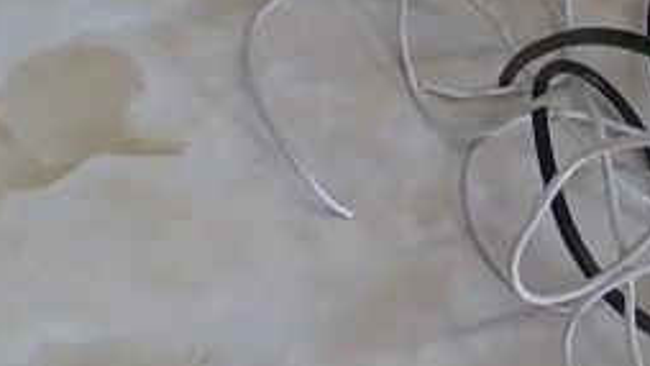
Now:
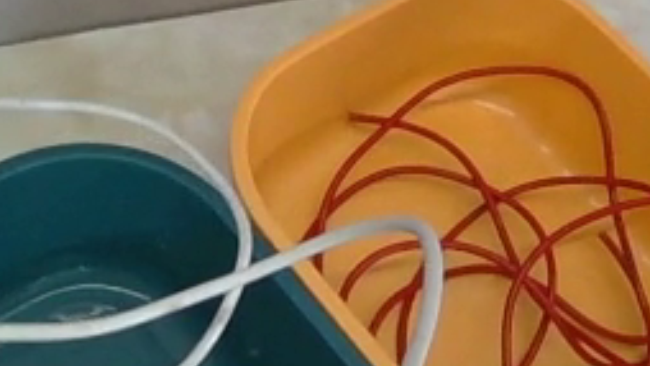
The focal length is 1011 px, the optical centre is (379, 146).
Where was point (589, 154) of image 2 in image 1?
out of view
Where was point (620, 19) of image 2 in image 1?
out of view
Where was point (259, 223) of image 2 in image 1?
out of view
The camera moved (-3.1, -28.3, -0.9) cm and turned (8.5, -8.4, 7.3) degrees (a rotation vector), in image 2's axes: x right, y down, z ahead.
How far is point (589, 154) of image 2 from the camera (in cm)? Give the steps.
Same point in image 1: out of view, so can't triangulate
Estimated depth ≈ 40.5 cm
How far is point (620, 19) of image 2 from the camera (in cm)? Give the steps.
Same point in image 1: out of view, so can't triangulate
Estimated depth ≈ 48.3 cm
